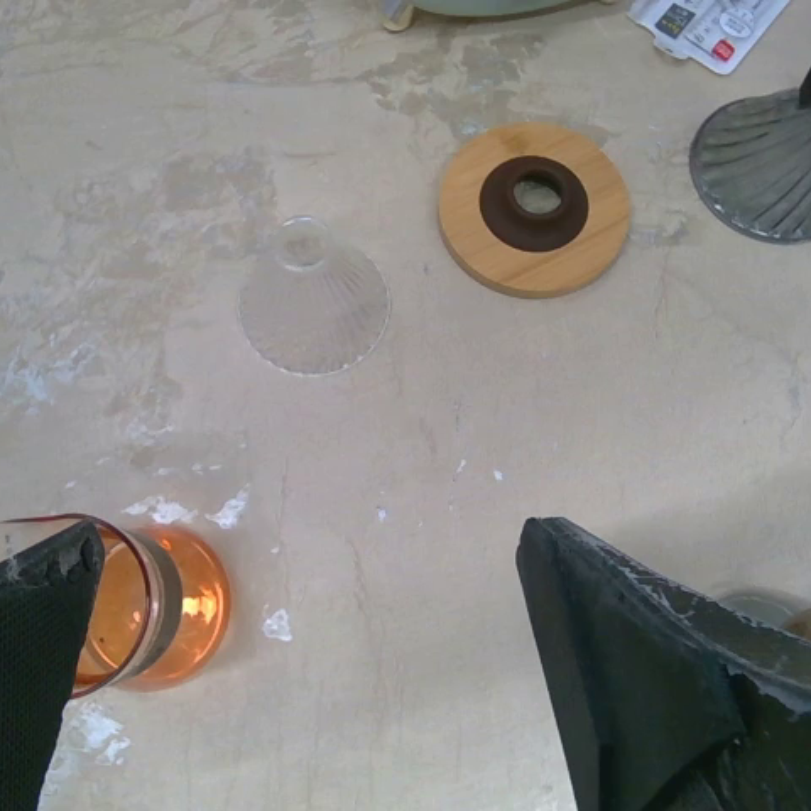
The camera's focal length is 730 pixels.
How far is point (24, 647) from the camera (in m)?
0.114
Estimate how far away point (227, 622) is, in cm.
40.2
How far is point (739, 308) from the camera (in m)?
0.450
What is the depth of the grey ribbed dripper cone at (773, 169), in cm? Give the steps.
Physical size: about 9.9 cm
Edge pixels: (767, 240), (781, 92)
Size in the image = sqrt((781 - 767)^2 + (240 - 92)^2) = 149 px
Distance from the camera = focal length * physical size / size in the image = 730 * 9.9 / 149 = 48.5 cm
